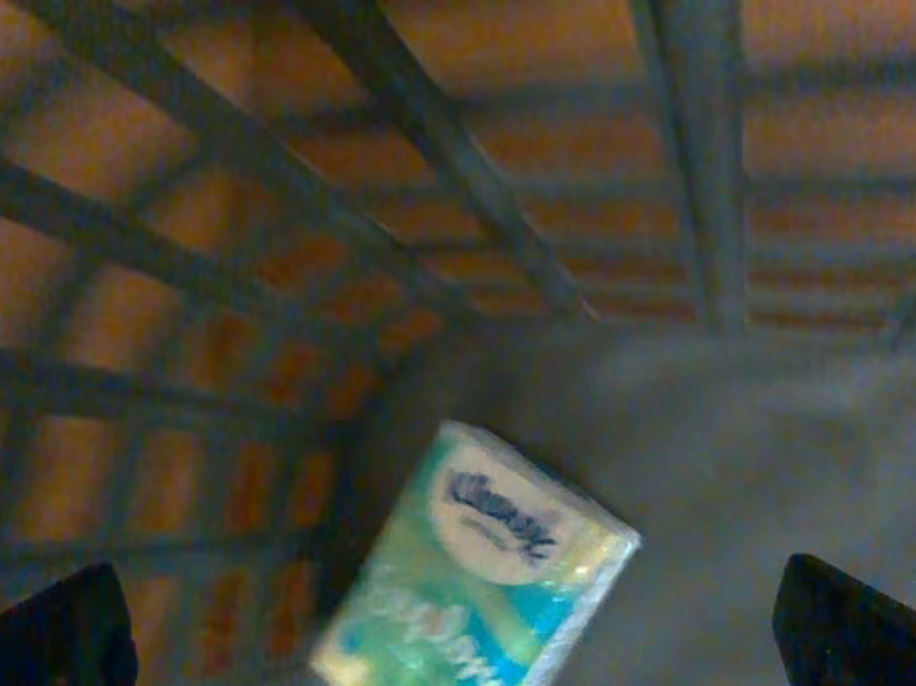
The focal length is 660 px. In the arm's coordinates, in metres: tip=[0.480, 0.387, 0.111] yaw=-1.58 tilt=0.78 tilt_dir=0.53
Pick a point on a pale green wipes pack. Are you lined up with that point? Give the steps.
Pale green wipes pack: at (501, 551)
Spot straight below the gripper: (566, 562)
Gap right in the image ~ -0.014 m
Gap up in the image ~ 0.001 m
Image right, in the arm's axes = (cos(yaw), sin(yaw)) = (cos(-1.58), sin(-1.58)) = (-0.009, -1.000)
Image up, in the arm's axes = (-sin(yaw), cos(yaw)) = (1.000, -0.009)
Move = gap right * image right + gap up * image up = -0.014 * (-0.009, -1.000) + 0.001 * (1.000, -0.009) = (0.001, 0.014) m
Goal = tip + move = (0.480, 0.387) + (0.001, 0.014) = (0.481, 0.401) m
Distance to move = sqrt(0.001**2 + 0.014**2) = 0.014 m
Lined up (within 0.02 m)? 0.014 < 0.02, so yes
